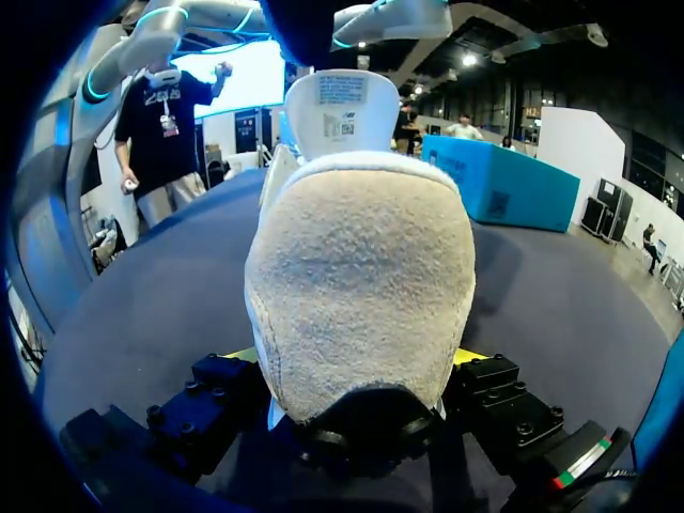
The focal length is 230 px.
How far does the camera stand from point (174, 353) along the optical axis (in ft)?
0.389

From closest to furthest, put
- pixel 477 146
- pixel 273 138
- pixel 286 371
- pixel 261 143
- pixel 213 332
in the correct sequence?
pixel 286 371
pixel 213 332
pixel 477 146
pixel 261 143
pixel 273 138

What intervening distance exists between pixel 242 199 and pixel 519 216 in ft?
1.881

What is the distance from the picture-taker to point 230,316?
0.520ft

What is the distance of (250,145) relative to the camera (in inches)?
155.75

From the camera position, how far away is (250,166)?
3.626 metres

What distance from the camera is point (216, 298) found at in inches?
6.87

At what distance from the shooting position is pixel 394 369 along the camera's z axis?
2.34 inches

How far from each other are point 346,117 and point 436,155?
459 millimetres

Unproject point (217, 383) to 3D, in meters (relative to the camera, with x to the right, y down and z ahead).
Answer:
(-0.050, 0.044, 0.061)

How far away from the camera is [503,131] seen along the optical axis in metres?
4.986

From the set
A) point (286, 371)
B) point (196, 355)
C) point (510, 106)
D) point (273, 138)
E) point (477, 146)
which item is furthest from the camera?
point (510, 106)

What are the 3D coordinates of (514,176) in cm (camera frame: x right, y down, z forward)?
(27.5, -15.0, 30.2)

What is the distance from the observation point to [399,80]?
17.340 ft

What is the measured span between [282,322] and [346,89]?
143 millimetres

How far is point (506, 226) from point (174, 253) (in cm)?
54.7

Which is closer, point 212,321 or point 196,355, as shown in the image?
point 196,355

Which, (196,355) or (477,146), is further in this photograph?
(477,146)

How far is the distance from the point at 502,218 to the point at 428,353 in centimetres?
39.1

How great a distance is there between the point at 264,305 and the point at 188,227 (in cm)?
37.9

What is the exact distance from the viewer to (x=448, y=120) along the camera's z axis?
563.7 cm

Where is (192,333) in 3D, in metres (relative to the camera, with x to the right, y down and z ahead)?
(-0.131, 0.057, 0.138)

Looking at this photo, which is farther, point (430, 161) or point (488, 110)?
point (488, 110)
